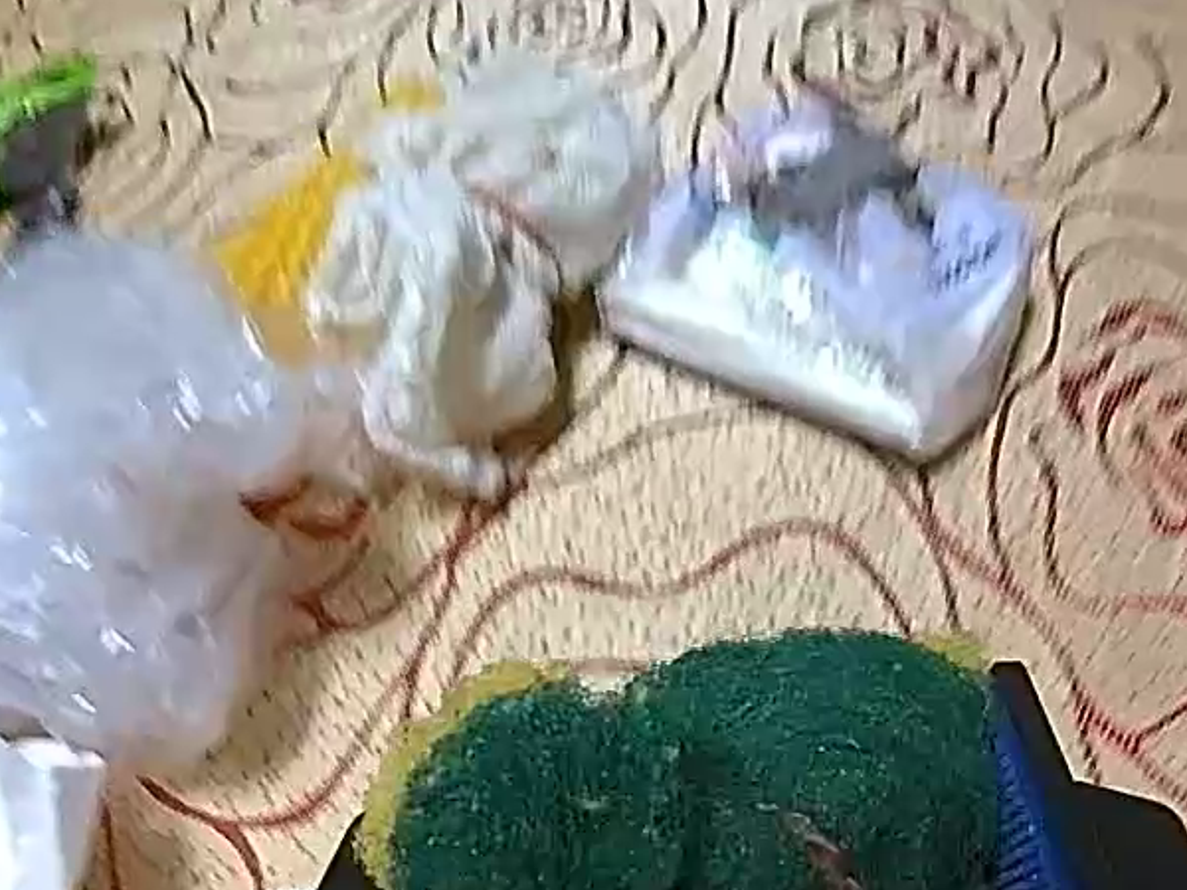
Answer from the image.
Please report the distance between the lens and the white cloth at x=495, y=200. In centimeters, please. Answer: 21.3 cm
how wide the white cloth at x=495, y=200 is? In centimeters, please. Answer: 4.3 cm
